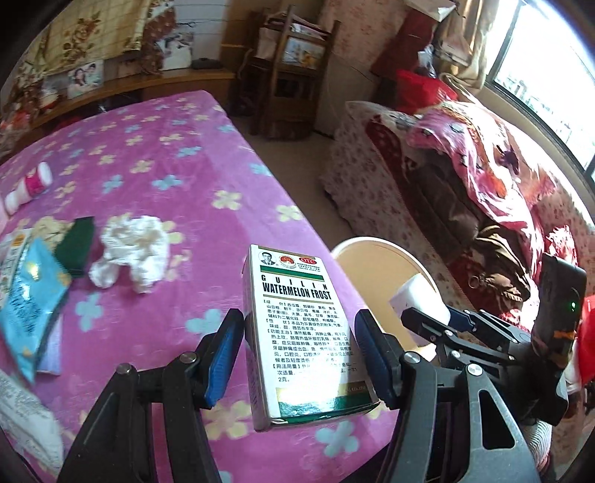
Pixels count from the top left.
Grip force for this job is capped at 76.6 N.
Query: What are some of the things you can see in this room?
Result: Flowered tablecloth, boxed product, crumpled tissue, blue packet, cream bin, sofa with clothes, window
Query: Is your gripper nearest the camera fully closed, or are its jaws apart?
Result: Jaws apart, around a box
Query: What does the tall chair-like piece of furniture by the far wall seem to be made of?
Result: Wood
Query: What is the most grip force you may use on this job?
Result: 76.6 N
Query: Please verify whether the lens is less than 500 millimeters from the spot located at (x=178, y=156).
Result: yes
